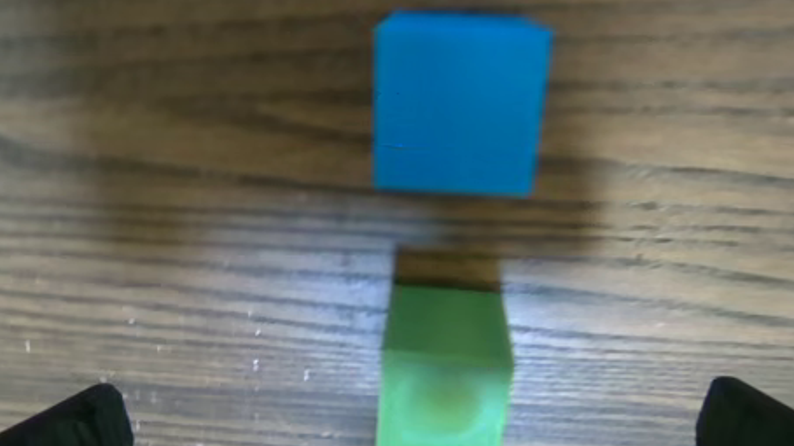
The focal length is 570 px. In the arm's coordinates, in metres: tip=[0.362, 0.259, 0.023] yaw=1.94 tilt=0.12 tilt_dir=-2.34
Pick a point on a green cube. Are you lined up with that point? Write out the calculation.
Green cube: at (445, 376)
Spot straight below the gripper: (405, 373)
Offset right in the picture ≈ 0.008 m
Offset up in the picture ≈ 0.000 m
Picture right, in the arm's axes = (cos(yaw), sin(yaw)) = (cos(1.94), sin(1.94)) = (-0.361, 0.933)
Picture up, in the arm's axes = (-sin(yaw), cos(yaw)) = (-0.933, -0.361)
Move = offset right · picture right + offset up · picture up = 0.008 · (-0.361, 0.933) + 0.000 · (-0.933, -0.361) = (-0.003, 0.007) m
Target = tip + move = (0.362, 0.259) + (-0.003, 0.007) = (0.359, 0.266) m
Length of the move = √((-0.003)² + 0.007²) = 0.008 m
Lined up (within 0.02 m)? 0.008 < 0.02, so yes
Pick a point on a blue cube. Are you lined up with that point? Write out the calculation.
Blue cube: at (462, 104)
Spot straight below the gripper: (405, 373)
Offset right in the picture ≈ 0.008 m
Offset up in the picture ≈ 0.053 m
Picture right, in the arm's axes = (cos(yaw), sin(yaw)) = (cos(1.94), sin(1.94)) = (-0.361, 0.933)
Picture up, in the arm's axes = (-sin(yaw), cos(yaw)) = (-0.933, -0.361)
Move = offset right · picture right + offset up · picture up = 0.008 · (-0.361, 0.933) + 0.053 · (-0.933, -0.361) = (-0.052, -0.012) m
Target = tip + move = (0.362, 0.259) + (-0.052, -0.012) = (0.310, 0.247) m
Length of the move = √((-0.052)² + (-0.012)²) = 0.053 m
Lined up (within 0.02 m)? 0.053 ≥ 0.02, so no
